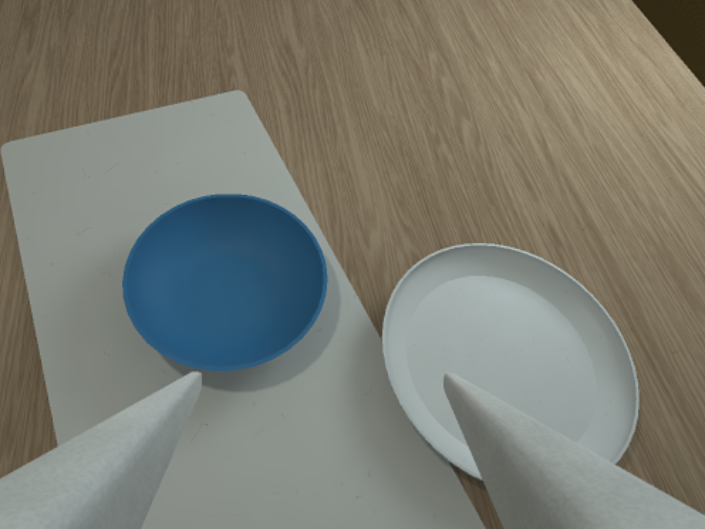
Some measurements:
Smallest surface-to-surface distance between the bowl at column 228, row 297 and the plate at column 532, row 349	5 cm
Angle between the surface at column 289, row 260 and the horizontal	35 deg
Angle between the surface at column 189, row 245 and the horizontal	32 deg
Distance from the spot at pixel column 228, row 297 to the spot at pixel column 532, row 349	24 cm
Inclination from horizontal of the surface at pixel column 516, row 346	0 deg
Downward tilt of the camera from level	58 deg
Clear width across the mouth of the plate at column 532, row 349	18 cm
